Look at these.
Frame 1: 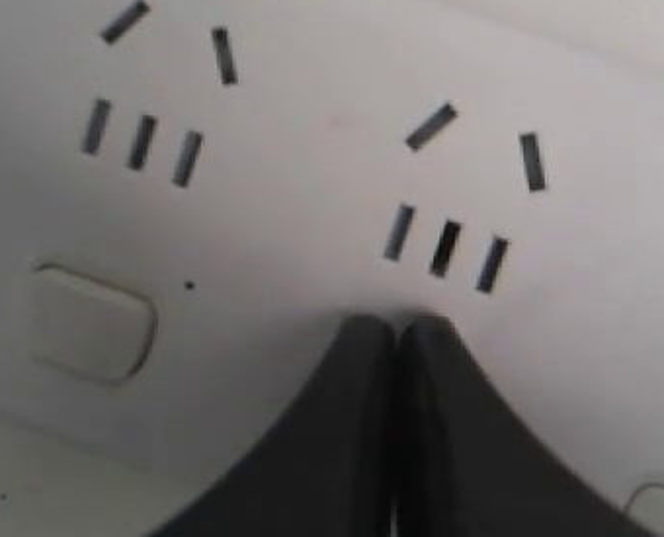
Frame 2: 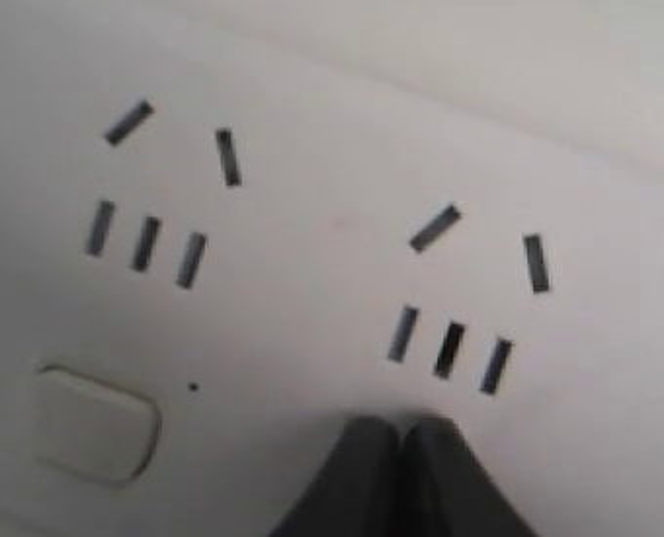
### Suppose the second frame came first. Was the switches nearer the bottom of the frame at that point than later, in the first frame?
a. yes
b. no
a

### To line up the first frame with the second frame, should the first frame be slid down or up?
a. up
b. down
b

